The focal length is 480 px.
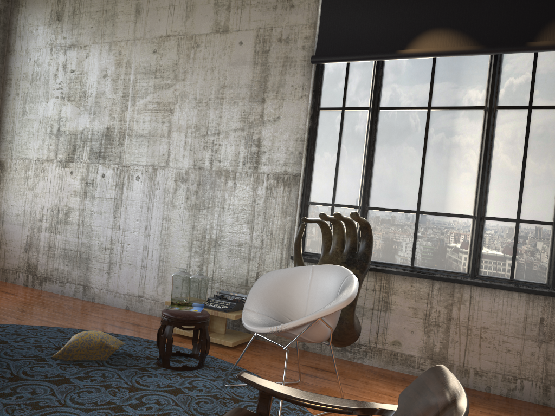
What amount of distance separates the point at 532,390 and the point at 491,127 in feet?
7.83

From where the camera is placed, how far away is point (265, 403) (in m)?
2.27

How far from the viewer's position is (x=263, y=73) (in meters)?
5.46

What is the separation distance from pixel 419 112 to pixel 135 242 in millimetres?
3765

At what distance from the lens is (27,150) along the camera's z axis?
7.12 meters

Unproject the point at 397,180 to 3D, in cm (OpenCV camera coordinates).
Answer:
(121, -43, 486)

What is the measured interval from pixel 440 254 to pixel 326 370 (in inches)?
61.5

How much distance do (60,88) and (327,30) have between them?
13.3 feet

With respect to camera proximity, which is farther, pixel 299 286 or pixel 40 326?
pixel 40 326

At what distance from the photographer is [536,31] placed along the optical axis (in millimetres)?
4252

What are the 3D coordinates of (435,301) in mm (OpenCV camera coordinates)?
(1497, 744, 4551)

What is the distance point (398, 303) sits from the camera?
4698mm

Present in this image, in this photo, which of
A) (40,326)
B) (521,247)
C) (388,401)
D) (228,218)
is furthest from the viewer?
(228,218)

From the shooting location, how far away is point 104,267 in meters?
6.37

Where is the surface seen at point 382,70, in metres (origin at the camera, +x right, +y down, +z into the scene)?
(1.09, -1.58, 4.97)

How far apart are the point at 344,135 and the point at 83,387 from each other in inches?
135

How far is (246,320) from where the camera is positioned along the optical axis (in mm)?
3478

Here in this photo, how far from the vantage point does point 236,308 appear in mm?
4990

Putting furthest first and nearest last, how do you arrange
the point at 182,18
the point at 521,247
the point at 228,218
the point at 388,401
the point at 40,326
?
the point at 182,18 → the point at 228,218 → the point at 40,326 → the point at 521,247 → the point at 388,401

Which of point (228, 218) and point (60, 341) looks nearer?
point (60, 341)

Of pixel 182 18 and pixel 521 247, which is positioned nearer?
pixel 521 247

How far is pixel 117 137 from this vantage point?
637 cm

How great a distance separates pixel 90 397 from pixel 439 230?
3.36 m
